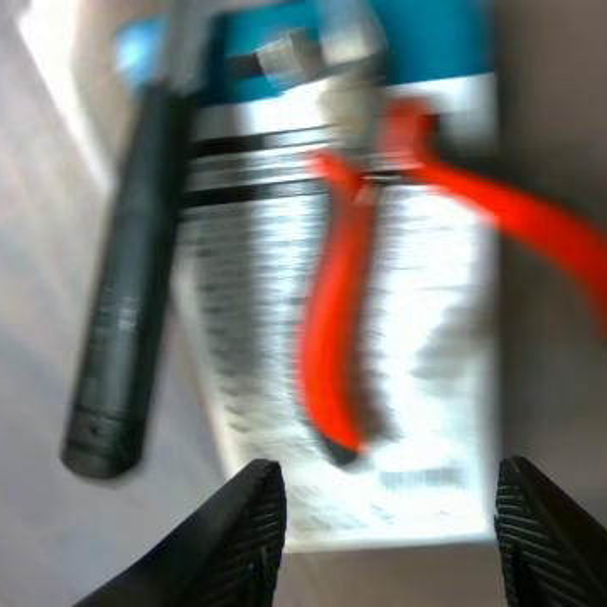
Any idea how wide the fat black tool handle is?

Roughly 1.5 cm.

I'm curious how long the fat black tool handle is.

Roughly 8.7 cm.

The fat black tool handle is how far from the camera?

Roughly 12.1 cm.

